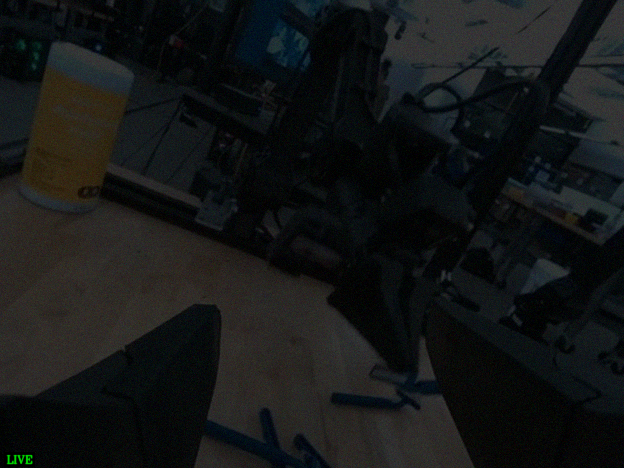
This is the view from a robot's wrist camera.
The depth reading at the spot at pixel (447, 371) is 9.6 centimeters.
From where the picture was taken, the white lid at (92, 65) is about 51.7 centimeters away.
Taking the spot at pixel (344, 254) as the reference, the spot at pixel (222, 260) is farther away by 34.6 centimeters.
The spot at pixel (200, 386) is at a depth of 8.6 centimeters.
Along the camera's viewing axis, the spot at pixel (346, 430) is 43.9 centimeters out.
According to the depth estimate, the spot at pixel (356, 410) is 47.8 centimeters from the camera.
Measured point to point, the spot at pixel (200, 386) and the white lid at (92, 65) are 55.9 centimeters apart.
